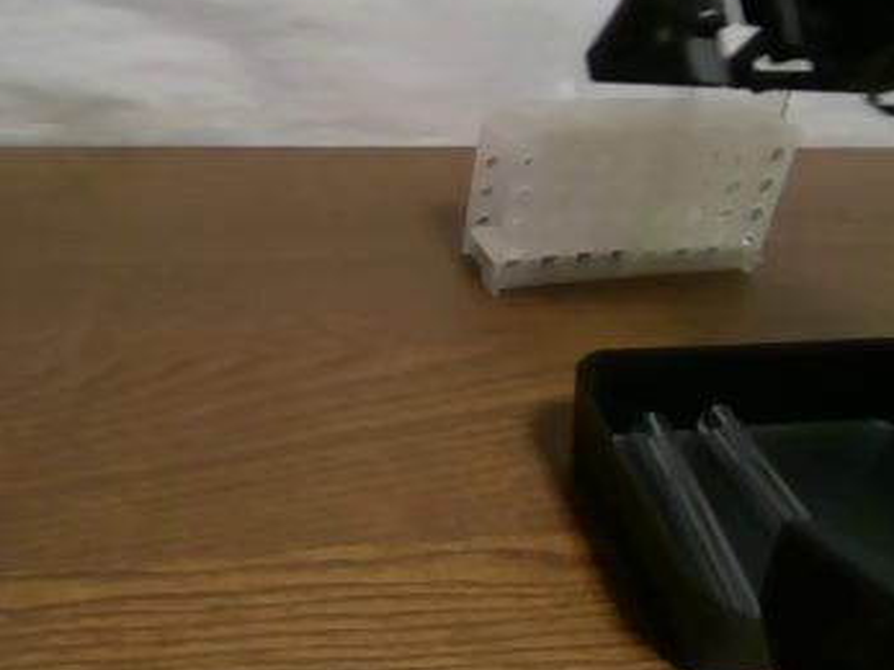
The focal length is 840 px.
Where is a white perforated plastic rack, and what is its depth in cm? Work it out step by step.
Pixel: (629, 189)
Endpoints: (471, 202), (786, 173)
Size in the image = sqrt((786 - 471)**2 + (202 - 173)**2) = 316 px
Actual size ~ 18.5 cm
Distance from the camera = focal length * actual size / size in the image = 840 * 18.5 / 316 = 49.2 cm
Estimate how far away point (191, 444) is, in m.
0.358
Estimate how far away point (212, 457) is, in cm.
35.1
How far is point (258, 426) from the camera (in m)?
0.370
